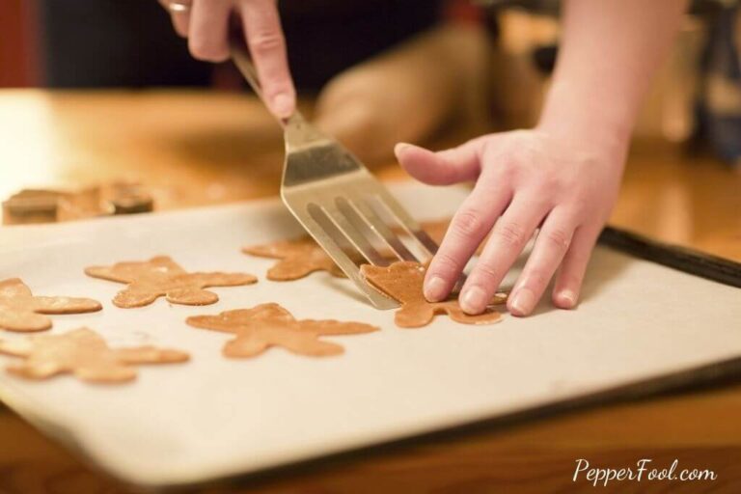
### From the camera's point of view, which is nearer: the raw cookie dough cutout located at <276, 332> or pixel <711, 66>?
The raw cookie dough cutout located at <276, 332>.

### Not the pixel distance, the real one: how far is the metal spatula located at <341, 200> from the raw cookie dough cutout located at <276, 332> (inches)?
About 5.1 inches.

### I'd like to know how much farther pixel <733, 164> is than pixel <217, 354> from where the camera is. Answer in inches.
About 16.1 inches.

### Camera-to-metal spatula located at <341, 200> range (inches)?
About 29.9 inches.

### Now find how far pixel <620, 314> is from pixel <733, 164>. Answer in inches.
About 15.8 inches.

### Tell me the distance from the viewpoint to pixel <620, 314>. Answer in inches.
About 26.9 inches.

